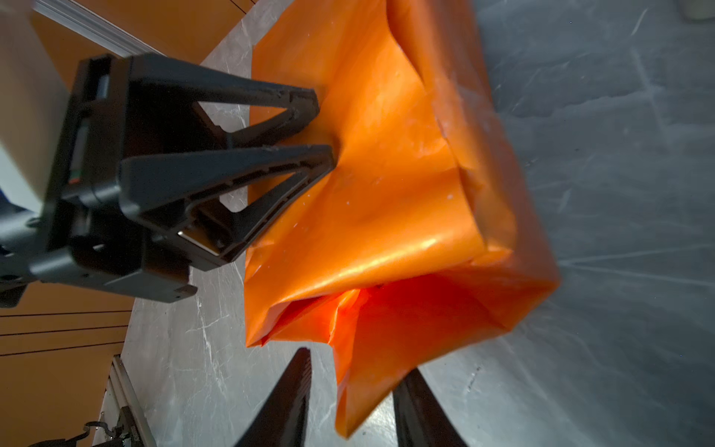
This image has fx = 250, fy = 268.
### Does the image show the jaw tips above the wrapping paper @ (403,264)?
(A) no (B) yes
(A)

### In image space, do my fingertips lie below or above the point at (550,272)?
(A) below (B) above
(A)

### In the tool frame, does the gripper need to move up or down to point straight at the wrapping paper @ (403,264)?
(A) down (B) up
(B)

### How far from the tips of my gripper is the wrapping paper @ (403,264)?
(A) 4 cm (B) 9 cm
(A)

